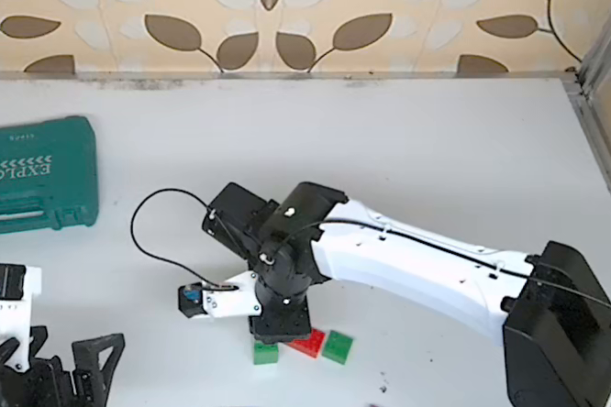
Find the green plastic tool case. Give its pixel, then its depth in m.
(43, 175), 1.034 m
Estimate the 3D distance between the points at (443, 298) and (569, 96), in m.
0.829
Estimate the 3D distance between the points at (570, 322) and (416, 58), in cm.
77.2
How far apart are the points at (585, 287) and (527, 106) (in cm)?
74.2
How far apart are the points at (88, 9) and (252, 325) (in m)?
0.634
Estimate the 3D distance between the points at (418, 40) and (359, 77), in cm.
12.2
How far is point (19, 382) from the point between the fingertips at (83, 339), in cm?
11.5
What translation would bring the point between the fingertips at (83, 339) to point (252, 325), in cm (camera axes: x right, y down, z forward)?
17.5, 1.0, 8.8
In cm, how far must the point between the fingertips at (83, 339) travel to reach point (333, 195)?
29.1
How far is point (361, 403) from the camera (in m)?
0.863
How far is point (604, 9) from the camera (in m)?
1.153
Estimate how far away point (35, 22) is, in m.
1.167
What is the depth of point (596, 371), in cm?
50.7
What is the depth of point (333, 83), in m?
1.225
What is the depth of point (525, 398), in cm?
51.6
